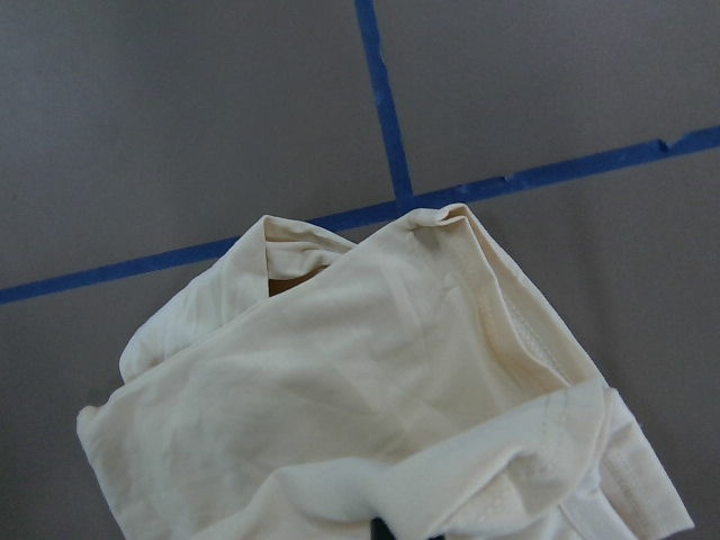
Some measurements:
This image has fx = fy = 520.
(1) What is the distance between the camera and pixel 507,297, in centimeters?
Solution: From where the picture was taken, pixel 507,297 is about 26.3 cm away.
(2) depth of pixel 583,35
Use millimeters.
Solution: The distance between the lens and pixel 583,35 is 259 mm.
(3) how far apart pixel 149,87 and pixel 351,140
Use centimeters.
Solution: The estimated distance from pixel 351,140 to pixel 149,87 is 14.0 cm.
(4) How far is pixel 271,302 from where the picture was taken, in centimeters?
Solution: Relative to the camera, pixel 271,302 sits at a depth of 28.6 cm.
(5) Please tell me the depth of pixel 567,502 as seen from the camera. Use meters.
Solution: From where the picture was taken, pixel 567,502 is about 0.199 m away.
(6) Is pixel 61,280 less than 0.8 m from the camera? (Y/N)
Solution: Y
